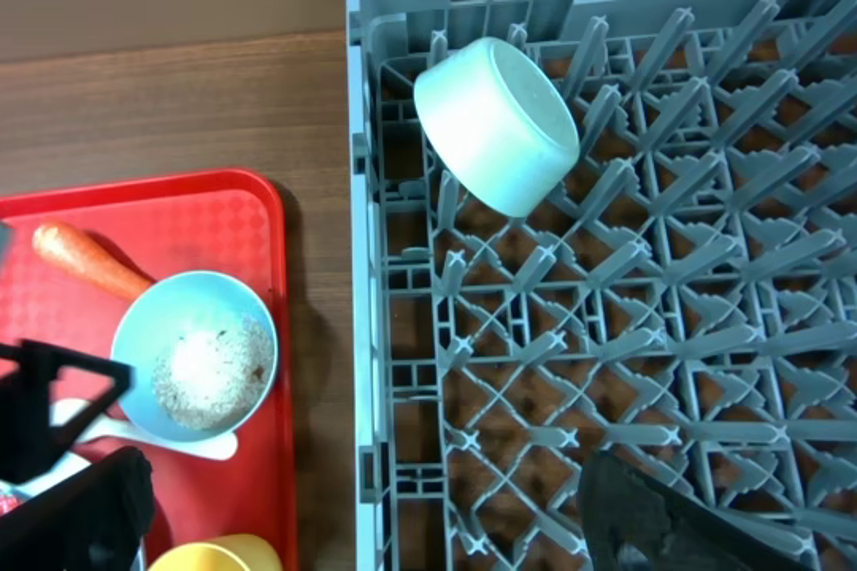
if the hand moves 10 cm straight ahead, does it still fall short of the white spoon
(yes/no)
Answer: Yes
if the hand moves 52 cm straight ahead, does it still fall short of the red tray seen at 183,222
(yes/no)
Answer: No
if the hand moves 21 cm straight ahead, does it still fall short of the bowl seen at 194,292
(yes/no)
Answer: Yes
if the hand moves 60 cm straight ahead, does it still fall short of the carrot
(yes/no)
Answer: No
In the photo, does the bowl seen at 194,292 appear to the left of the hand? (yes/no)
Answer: Yes
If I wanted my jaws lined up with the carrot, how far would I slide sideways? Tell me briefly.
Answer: From here, 23 cm left.
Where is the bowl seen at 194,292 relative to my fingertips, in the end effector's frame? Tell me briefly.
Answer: You'd move 13 cm left, 9 cm down and 27 cm forward.
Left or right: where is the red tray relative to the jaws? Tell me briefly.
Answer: The answer is left.
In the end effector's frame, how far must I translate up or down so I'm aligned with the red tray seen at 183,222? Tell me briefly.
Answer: The gripper should go 6 cm down.
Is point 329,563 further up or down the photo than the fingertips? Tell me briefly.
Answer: In the photo, point 329,563 appears further down.
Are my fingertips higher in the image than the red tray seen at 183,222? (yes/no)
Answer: No.
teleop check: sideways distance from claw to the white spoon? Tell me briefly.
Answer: 11 cm left or so.
